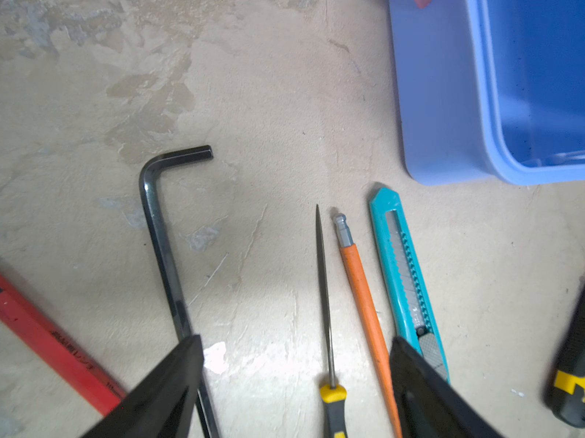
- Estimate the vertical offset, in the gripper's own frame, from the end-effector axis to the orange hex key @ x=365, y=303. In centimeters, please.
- 4.1 centimeters down
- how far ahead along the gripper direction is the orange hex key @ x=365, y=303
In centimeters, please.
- ~6.2 centimeters
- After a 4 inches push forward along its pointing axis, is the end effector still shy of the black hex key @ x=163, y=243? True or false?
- false
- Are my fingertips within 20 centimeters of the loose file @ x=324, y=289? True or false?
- true
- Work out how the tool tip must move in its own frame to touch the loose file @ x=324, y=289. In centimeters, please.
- 2.3 centimeters right, 3.4 centimeters down, 6.8 centimeters forward
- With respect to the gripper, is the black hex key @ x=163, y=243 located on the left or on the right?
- left
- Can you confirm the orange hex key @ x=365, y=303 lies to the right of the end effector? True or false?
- true
